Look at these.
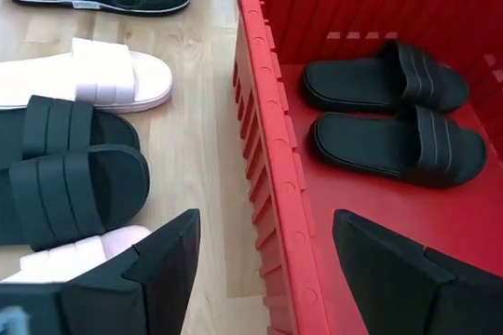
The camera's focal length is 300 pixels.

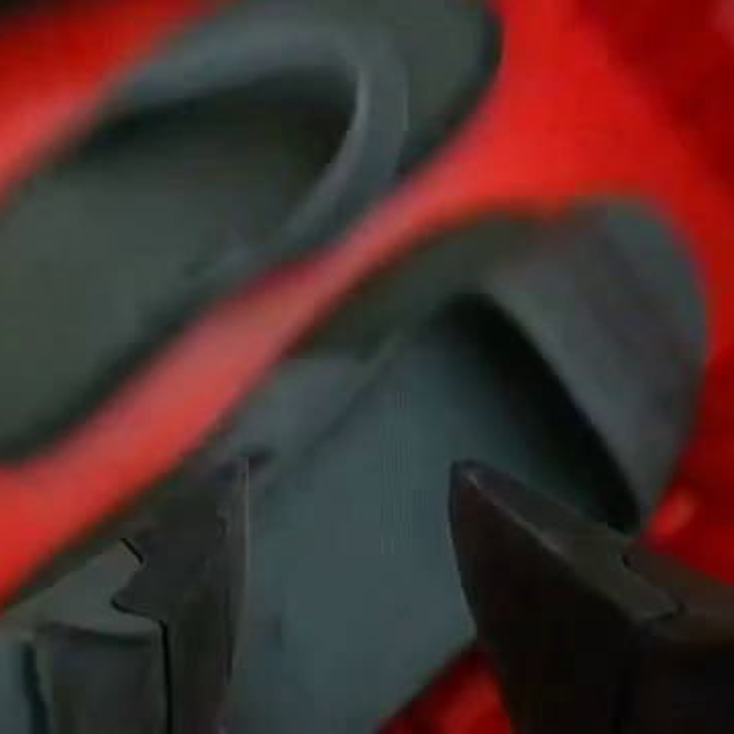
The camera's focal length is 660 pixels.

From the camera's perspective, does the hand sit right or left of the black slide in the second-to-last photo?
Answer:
right
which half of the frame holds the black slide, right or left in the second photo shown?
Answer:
left
